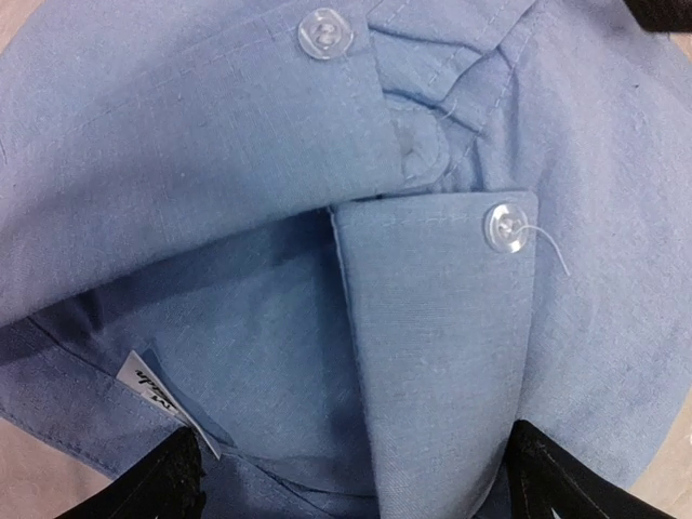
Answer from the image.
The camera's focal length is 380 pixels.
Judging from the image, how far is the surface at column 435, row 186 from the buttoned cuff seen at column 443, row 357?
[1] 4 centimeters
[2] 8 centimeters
1
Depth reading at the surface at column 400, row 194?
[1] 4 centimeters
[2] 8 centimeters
2
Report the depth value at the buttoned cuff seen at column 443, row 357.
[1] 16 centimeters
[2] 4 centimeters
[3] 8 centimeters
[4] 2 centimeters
3
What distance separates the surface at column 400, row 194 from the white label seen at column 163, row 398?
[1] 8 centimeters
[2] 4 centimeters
1
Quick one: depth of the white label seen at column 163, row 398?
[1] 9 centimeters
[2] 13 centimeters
1
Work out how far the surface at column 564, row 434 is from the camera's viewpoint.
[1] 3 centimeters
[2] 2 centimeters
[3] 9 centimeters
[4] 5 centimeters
3
